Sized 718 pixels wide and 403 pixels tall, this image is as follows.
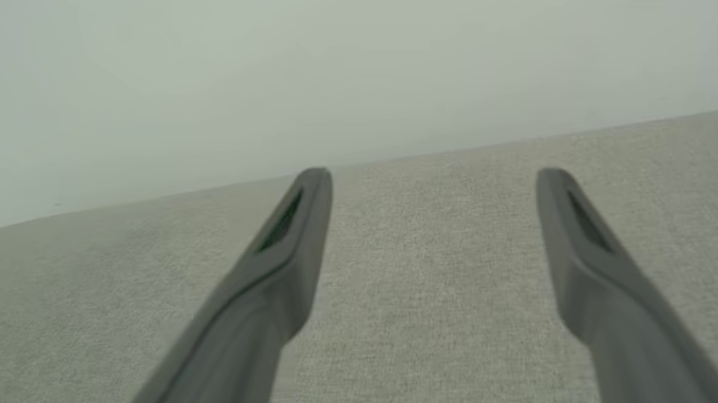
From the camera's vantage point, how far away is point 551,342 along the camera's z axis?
26.2 cm

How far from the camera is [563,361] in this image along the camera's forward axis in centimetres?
25.1

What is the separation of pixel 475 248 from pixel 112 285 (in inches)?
11.67

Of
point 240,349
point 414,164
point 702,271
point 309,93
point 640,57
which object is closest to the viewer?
point 240,349

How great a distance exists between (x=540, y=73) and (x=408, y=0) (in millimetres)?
187

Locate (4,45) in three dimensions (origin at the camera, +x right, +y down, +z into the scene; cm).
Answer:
(-50.9, -22.6, 77.7)

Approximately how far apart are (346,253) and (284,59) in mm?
386

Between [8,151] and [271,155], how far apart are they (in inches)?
17.75

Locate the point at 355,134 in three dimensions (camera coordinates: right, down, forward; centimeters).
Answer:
(-0.5, -9.4, 71.9)

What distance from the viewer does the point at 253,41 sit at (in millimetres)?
679

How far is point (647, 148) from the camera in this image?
394mm

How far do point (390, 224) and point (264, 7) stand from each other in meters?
0.392

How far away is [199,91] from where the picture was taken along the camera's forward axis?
0.740 m

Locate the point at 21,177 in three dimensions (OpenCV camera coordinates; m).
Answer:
(-0.556, -0.042, 0.913)

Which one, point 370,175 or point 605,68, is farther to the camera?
point 605,68

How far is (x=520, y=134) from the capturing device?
66.0cm

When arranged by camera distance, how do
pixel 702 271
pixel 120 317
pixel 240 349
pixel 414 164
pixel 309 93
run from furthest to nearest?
pixel 309 93, pixel 414 164, pixel 120 317, pixel 702 271, pixel 240 349

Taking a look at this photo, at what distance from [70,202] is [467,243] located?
0.790 metres

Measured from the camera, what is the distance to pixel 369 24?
0.630 m

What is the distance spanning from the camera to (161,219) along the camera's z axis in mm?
548

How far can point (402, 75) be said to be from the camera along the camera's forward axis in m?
0.655

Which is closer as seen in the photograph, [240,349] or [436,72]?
[240,349]

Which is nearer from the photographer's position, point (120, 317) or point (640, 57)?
point (120, 317)
